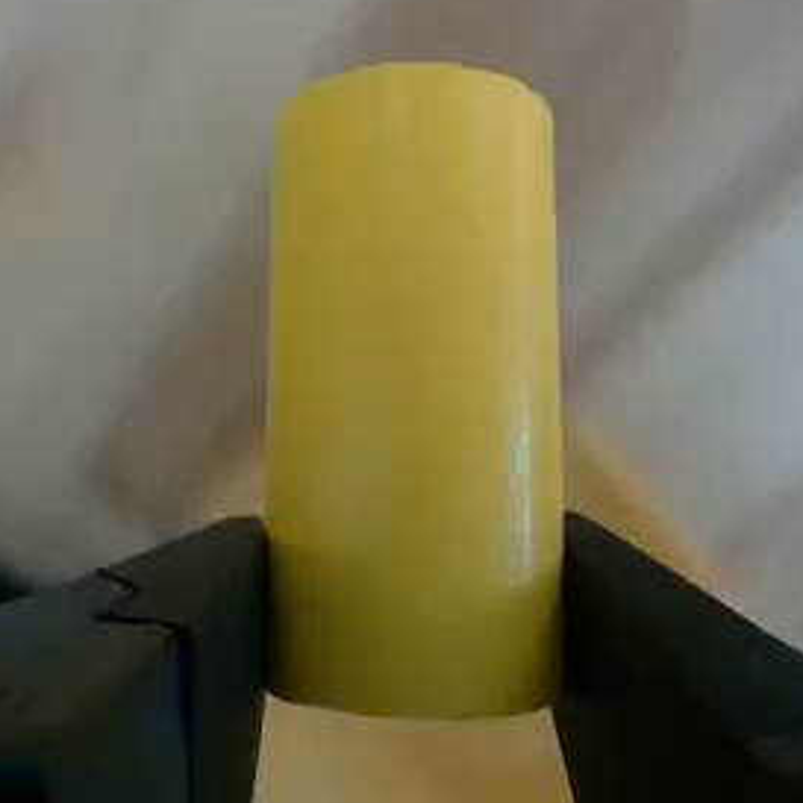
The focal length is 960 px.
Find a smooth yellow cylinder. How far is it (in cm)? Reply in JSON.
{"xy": [410, 439], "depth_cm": 8.8}
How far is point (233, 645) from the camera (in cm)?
7.9
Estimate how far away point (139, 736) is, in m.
0.056
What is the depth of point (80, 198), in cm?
20.7
